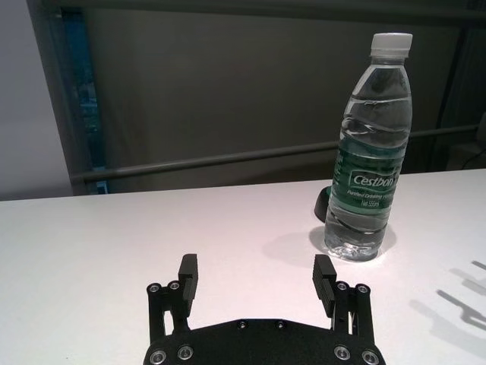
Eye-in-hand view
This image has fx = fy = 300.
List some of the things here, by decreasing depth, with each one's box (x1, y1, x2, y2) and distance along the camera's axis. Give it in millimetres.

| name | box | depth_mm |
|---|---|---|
| black and green object | [314, 186, 332, 222] | 404 |
| clear plastic water bottle | [324, 33, 412, 261] | 270 |

